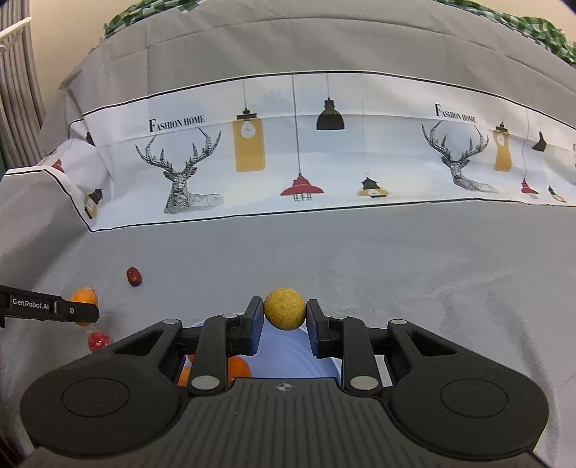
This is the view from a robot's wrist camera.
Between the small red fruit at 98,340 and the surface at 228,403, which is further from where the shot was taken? The small red fruit at 98,340.
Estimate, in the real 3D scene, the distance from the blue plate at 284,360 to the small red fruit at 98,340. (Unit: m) 0.227 metres.
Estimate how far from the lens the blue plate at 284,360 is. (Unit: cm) 25.6 centimetres.
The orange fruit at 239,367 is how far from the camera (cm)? 23.1 centimetres.
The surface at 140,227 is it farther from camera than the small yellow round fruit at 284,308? Yes.
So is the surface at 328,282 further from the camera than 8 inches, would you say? Yes.
